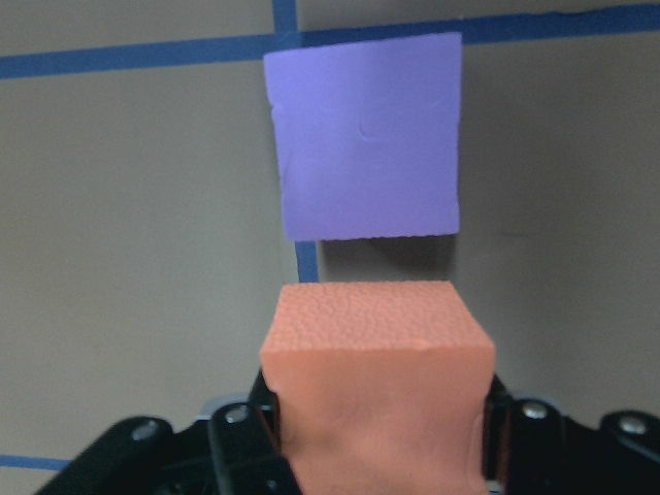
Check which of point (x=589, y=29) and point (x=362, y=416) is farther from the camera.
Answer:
point (x=589, y=29)
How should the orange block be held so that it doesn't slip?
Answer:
Grip two opposite sides evenly.
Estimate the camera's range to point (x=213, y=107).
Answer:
21.3 centimeters
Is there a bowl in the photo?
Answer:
No, there is no bowl.
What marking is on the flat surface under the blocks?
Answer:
Straight blue lines that cross.
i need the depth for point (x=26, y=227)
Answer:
24.8 centimeters
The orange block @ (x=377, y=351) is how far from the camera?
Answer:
12.5 centimeters
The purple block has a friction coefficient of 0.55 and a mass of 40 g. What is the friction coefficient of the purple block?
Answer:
The purple block's friction coefficient is 0.55.
